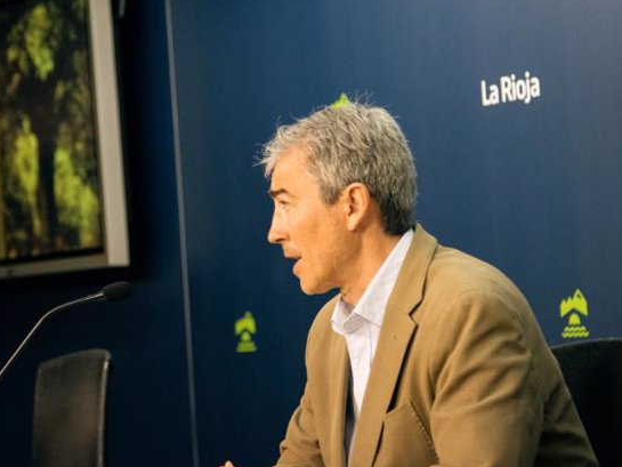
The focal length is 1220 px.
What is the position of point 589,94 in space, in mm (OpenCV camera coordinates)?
(705, -352, 3107)

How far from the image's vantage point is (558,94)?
3.18 metres

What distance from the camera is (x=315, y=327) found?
245 centimetres

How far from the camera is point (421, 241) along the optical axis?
88.0 inches

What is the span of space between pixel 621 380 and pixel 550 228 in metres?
1.10

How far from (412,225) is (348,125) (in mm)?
230

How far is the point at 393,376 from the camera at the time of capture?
2064 millimetres

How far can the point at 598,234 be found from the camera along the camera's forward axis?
3.10m

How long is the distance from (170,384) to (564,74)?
2006 millimetres

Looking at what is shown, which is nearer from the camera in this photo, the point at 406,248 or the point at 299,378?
the point at 406,248

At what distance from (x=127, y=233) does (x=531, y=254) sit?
5.64 feet

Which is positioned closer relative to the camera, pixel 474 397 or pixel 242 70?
pixel 474 397

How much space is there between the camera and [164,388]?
4.50 meters

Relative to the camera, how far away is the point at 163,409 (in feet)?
14.8

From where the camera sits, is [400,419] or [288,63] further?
[288,63]

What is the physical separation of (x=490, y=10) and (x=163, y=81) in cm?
150

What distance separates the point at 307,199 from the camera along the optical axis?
2259 mm

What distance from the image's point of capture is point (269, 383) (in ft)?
13.5

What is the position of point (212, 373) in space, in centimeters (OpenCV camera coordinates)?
(-35, 50, 432)

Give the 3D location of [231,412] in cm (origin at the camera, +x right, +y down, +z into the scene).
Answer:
(-28, 63, 425)
